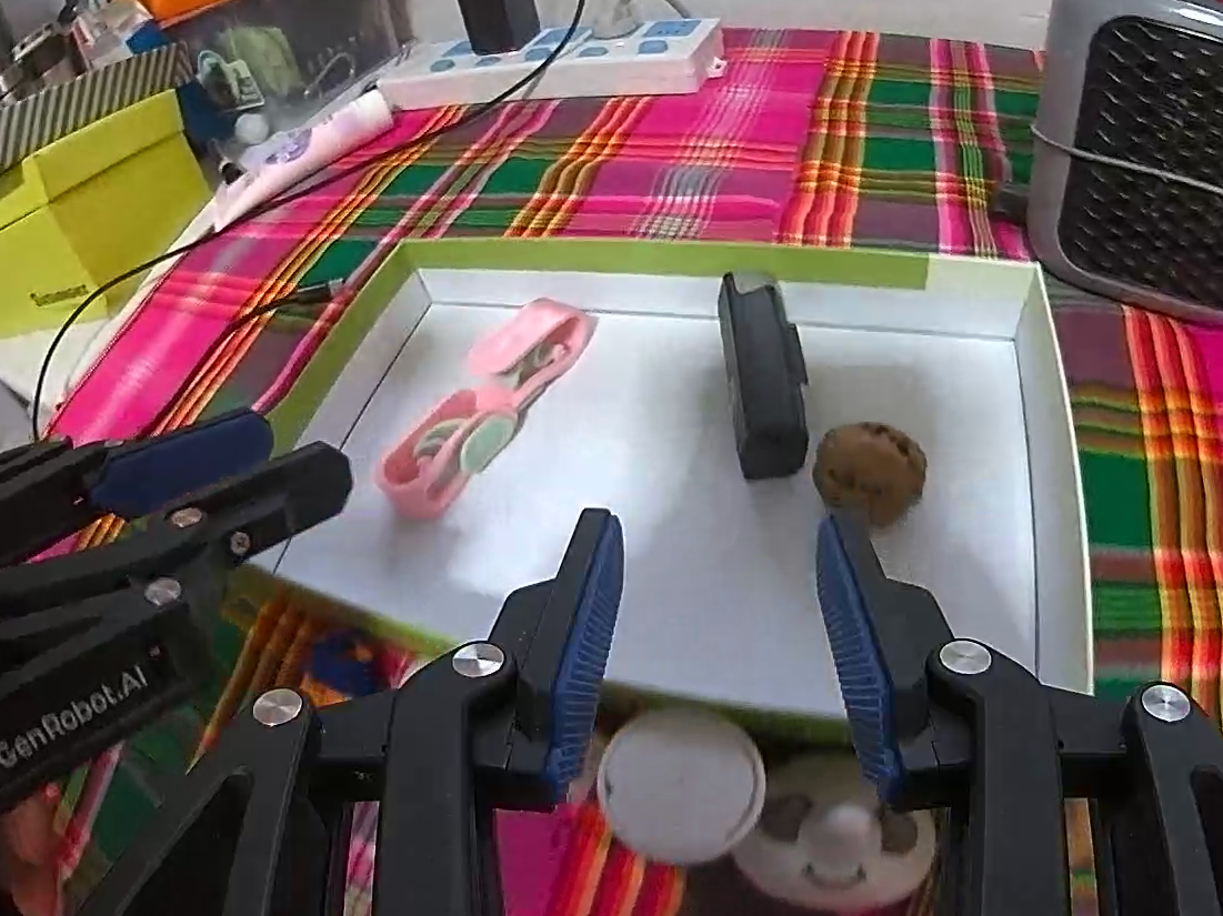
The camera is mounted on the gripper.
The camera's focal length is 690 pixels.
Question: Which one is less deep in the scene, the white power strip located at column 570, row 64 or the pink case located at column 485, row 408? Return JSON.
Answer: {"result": "pink case"}

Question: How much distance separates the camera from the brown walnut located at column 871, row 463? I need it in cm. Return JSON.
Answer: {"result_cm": 17.3}

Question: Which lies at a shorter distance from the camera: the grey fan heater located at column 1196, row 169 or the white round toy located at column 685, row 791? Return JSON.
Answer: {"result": "white round toy"}

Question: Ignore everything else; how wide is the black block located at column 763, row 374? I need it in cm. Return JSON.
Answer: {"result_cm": 2.3}

